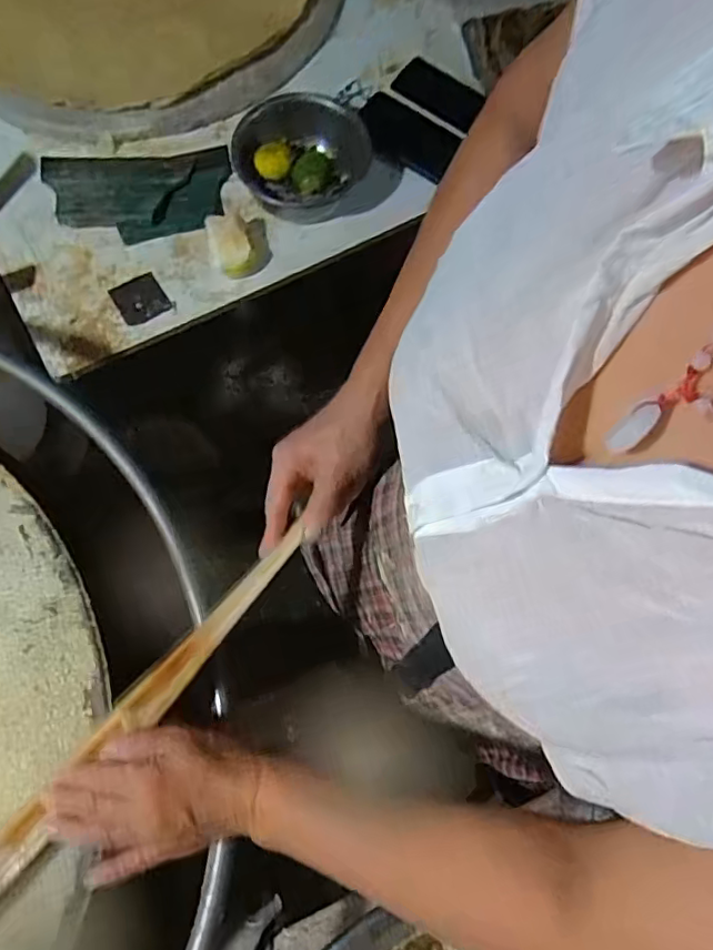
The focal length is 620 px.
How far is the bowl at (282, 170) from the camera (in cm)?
78.1
